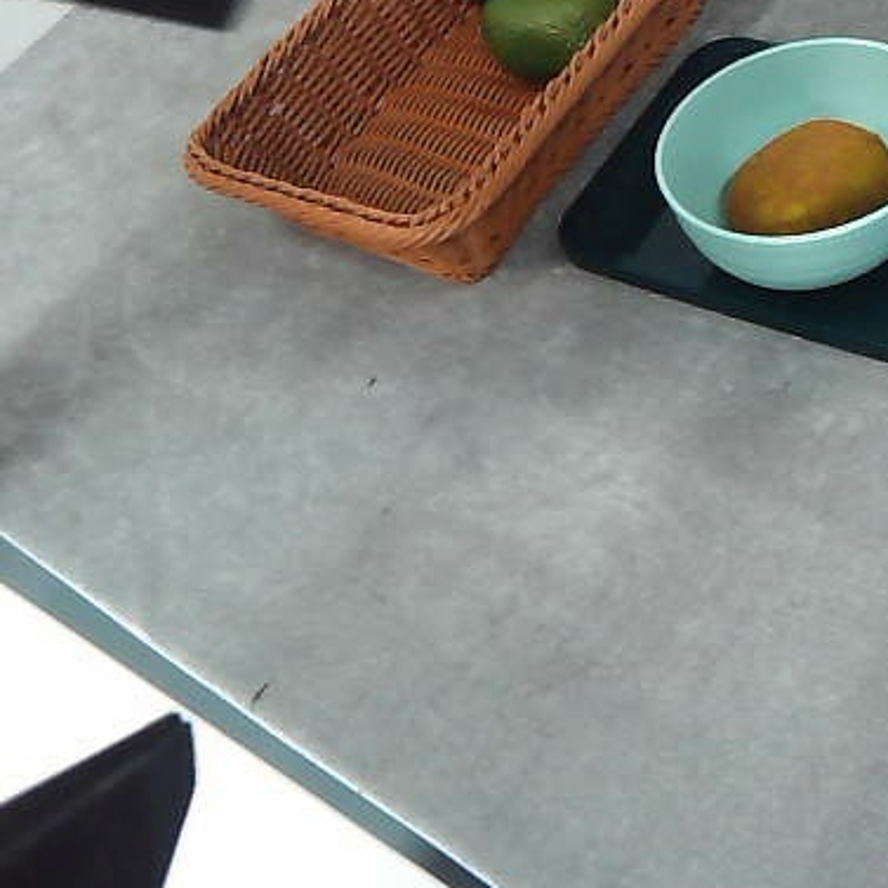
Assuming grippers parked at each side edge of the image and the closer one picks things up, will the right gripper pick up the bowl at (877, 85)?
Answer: yes
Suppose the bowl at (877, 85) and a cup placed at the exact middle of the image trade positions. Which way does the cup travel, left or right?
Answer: right
